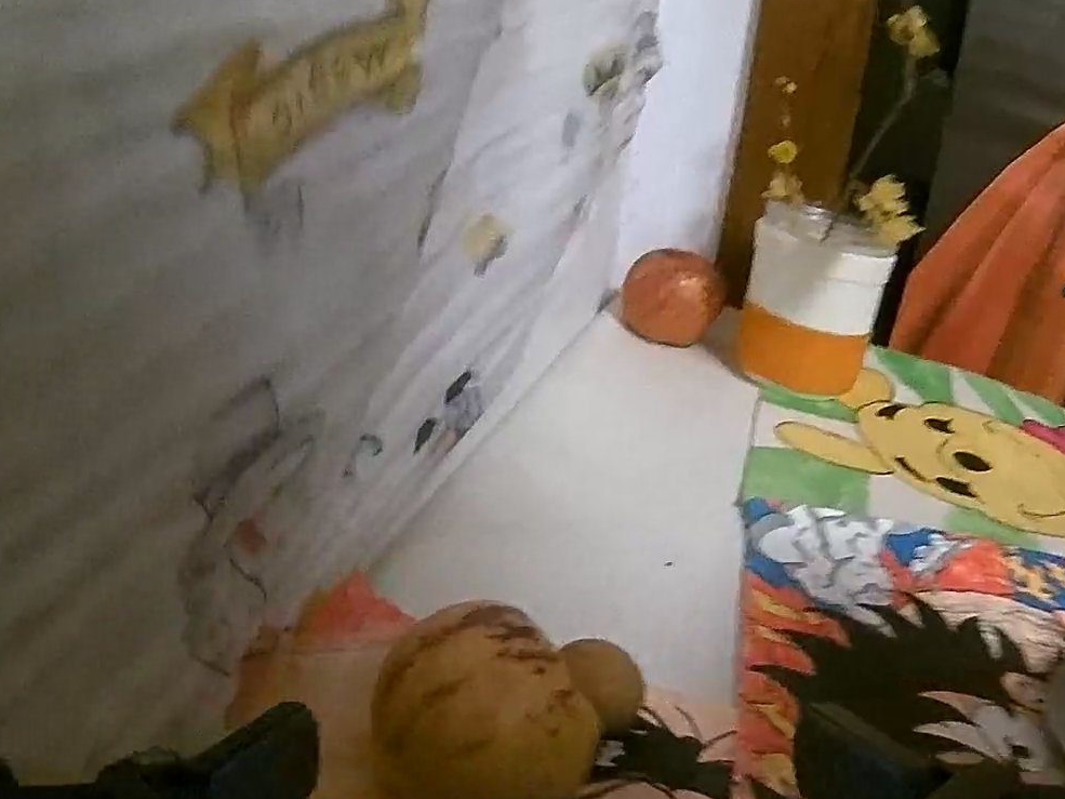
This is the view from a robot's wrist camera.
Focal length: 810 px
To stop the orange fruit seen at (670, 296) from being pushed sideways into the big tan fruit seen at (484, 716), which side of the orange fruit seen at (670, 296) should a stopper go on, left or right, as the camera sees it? left
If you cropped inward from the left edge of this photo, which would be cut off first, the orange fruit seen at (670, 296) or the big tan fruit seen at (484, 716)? the big tan fruit
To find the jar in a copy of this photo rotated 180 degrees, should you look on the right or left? left
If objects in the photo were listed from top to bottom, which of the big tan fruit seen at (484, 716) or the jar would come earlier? the jar
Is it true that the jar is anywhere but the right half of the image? no
